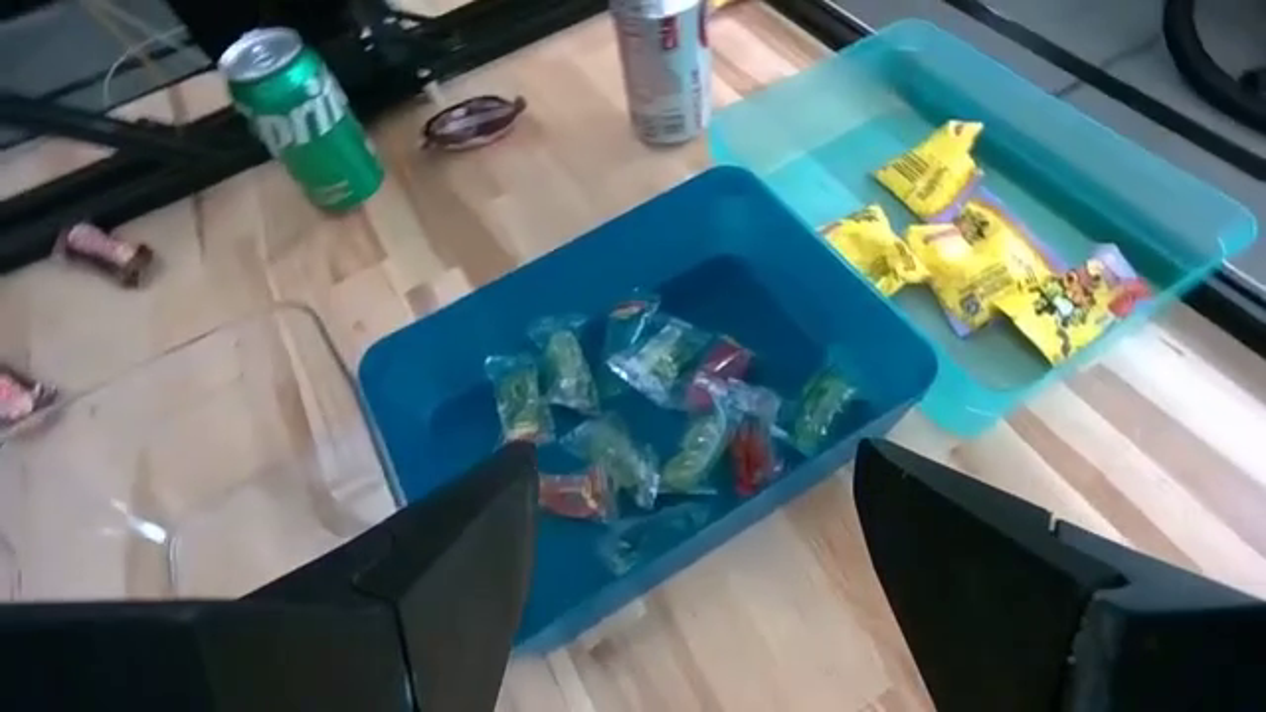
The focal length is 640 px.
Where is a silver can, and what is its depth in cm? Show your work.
Pixel: (659, 72)
Edge pixels: (624, 74), (711, 71)
Span in the image = √((711 − 624)² + (74 − 71)²) = 87 px
Actual span ≈ 6.3 cm
Distance = focal length × actual span ÷ span in the image = 640 × 6.3 ÷ 87 = 46.3 cm
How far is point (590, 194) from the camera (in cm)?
49.1
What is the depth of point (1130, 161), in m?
0.369
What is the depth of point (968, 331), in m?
0.384
